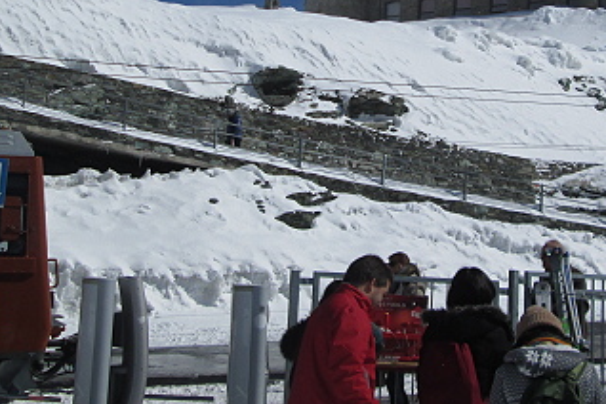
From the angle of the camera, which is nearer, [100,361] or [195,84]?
[100,361]

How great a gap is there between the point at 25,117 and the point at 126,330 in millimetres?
16343

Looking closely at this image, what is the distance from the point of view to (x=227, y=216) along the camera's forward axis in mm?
20222

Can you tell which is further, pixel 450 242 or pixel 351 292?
pixel 450 242

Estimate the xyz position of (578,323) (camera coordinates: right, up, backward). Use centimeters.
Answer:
(212, -93, -797)

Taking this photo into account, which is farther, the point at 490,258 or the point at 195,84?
the point at 195,84

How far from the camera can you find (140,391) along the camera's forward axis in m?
6.77

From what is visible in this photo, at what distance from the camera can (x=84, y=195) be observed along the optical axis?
798 inches

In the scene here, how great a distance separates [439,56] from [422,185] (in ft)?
52.2

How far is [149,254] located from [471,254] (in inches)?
299

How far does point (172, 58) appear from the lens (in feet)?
111

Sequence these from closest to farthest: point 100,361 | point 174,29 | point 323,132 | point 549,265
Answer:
point 100,361, point 549,265, point 323,132, point 174,29

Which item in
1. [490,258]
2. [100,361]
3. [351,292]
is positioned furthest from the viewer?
[490,258]

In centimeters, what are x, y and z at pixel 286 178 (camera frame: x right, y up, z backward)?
(-35, 54, -2333)

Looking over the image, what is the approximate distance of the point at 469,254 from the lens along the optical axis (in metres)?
22.0

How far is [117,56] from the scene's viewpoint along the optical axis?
32.9 metres

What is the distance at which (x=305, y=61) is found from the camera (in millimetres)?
36752

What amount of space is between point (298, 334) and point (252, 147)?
21583 mm

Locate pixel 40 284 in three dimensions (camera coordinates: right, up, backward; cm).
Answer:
(-256, -81, -1054)

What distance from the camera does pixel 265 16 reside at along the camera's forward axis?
42.0 meters

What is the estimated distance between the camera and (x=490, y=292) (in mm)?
5492

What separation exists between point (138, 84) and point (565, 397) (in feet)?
81.3

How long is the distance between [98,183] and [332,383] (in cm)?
1656
